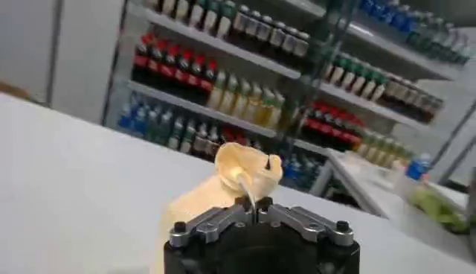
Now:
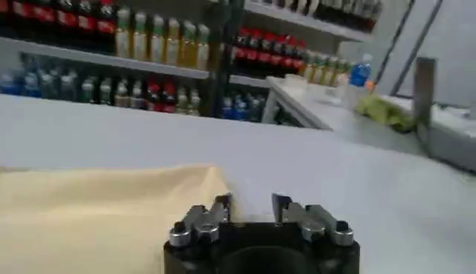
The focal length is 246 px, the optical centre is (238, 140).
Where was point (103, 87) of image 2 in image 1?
[189, 128]
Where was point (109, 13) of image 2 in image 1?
[212, 75]
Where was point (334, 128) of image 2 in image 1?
[386, 213]
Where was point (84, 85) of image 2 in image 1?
[175, 124]
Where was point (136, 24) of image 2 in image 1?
[229, 86]
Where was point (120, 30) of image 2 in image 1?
[215, 88]
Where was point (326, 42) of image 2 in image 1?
[382, 122]
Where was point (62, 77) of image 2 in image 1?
[162, 115]
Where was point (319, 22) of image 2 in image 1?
[380, 107]
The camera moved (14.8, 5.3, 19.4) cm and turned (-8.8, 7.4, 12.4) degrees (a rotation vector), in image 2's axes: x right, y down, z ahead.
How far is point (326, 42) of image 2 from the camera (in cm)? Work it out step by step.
In image 1: (382, 122)
Lens distortion: small
With the camera's turn undone = (382, 122) rotated by (8.8, -7.4, -12.4) degrees = (335, 59)
Parallax in y = 59 - 42 = 17 px
Pixels from centre = 59 - 140 = -81 px
Depth = (focal length * move down - pixels from centre * move ahead) / parallax = (246 * 5.3 - (-81) * 19.4) / 17 = (1303.8 - (-1571.4)) / 17 = 2875.2 / 17 = 169.1 cm
